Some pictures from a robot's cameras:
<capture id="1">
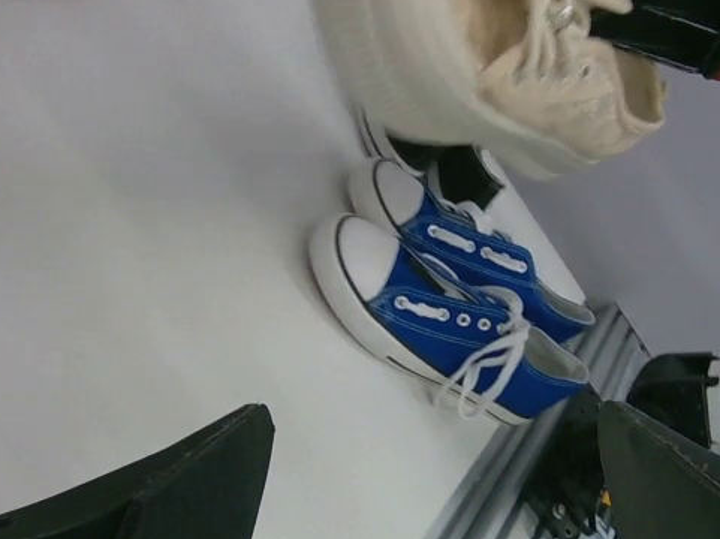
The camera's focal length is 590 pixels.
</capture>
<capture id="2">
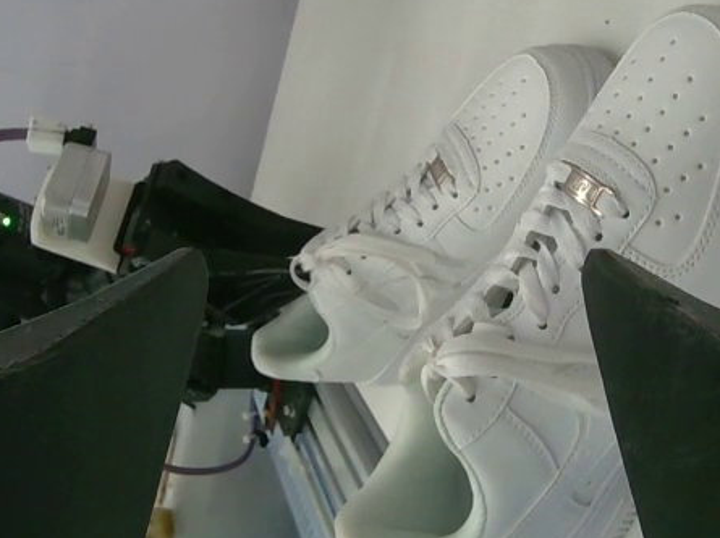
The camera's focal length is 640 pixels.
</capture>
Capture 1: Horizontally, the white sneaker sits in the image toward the right.
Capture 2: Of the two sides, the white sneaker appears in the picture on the right.
